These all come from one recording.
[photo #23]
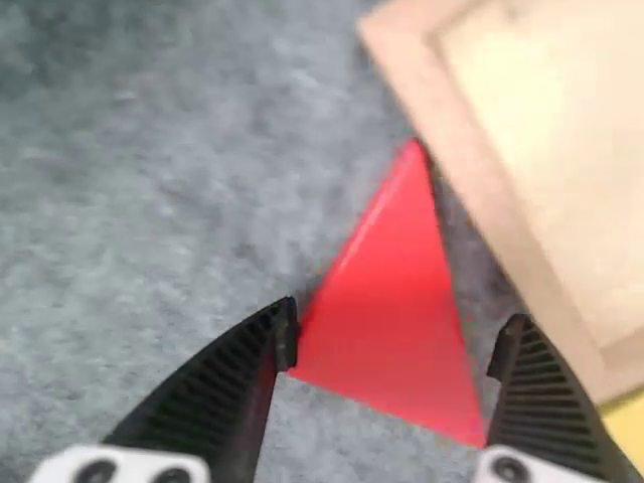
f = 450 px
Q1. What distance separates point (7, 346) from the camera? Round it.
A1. ~13 centimetres

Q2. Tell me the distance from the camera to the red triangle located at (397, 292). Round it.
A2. ~11 centimetres

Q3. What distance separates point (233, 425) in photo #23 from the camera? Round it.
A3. ~8 centimetres

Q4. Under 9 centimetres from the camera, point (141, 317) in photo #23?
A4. no

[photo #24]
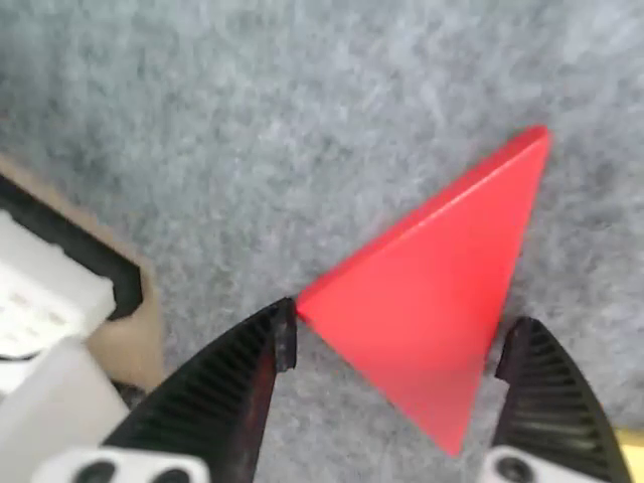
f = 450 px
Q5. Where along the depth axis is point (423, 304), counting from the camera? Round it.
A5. ~11 centimetres

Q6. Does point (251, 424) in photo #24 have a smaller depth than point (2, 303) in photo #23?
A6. yes

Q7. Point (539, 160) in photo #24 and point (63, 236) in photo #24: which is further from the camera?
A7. point (63, 236) in photo #24

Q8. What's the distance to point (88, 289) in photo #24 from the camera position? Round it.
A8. ~12 centimetres

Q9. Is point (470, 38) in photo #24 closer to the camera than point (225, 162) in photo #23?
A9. yes

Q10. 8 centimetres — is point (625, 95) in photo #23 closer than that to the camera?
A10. no

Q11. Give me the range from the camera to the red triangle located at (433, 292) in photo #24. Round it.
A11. ~11 centimetres

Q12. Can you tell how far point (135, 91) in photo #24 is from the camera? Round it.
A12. ~10 centimetres

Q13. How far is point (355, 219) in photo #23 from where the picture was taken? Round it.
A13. ~12 centimetres

